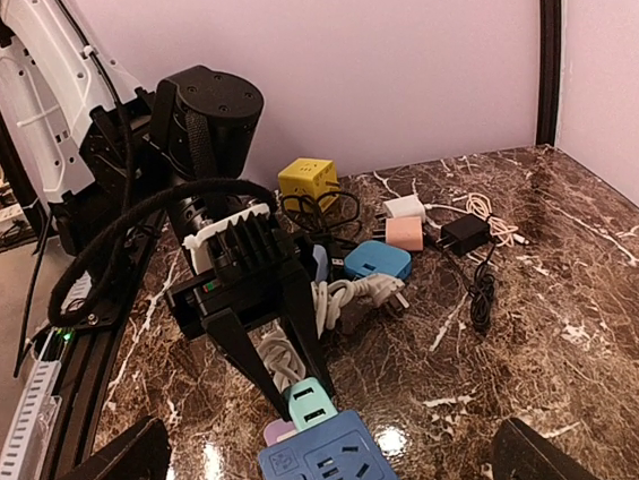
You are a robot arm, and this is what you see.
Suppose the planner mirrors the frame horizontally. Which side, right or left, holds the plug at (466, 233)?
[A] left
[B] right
A
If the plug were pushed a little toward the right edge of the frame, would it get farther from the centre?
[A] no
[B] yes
B
